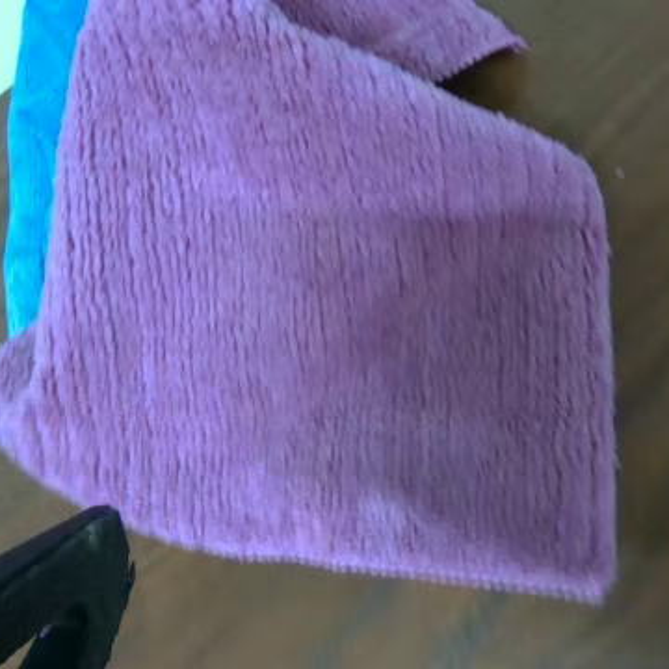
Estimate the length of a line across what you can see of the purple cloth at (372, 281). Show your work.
Physical span ≈ 15.3 cm
Endpoints: (51, 243), (609, 310)
Apparent span = √((609 − 51)² + (310 − 243)²) = 562 px
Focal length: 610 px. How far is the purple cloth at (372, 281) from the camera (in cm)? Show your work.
Depth = focal length × physical span / apparent span = 610 × 15.3 / 562 = 16.6 cm
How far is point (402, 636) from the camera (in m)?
0.16
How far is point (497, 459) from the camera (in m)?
0.15
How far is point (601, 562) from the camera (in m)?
0.14
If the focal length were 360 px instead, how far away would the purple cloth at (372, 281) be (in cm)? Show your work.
Depth = focal length × physical span / apparent span = 360 × 15.3 / 562 = 9.8 cm
